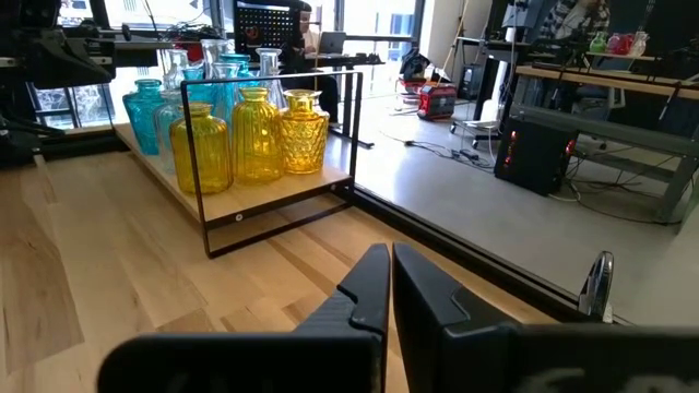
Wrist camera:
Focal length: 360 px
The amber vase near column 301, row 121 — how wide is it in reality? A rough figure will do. Width-wise, the amber vase near column 301, row 121 comes in at 0.06 m.
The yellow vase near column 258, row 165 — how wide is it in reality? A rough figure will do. Width-wise, the yellow vase near column 258, row 165 comes in at 0.05 m.
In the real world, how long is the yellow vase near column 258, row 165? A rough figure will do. At full length, the yellow vase near column 258, row 165 measures close to 0.11 m.
